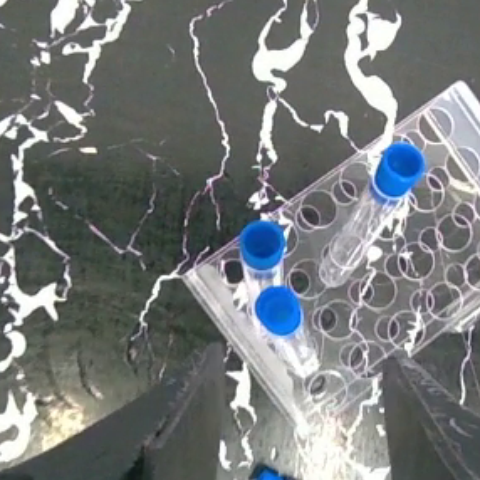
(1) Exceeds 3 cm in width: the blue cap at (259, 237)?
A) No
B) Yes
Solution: A)
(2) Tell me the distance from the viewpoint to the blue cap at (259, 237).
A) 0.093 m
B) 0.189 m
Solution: B)
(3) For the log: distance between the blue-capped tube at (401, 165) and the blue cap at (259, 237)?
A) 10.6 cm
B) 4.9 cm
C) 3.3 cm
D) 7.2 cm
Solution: B)
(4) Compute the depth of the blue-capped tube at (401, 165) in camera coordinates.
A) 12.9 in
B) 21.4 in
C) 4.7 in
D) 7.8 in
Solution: D)
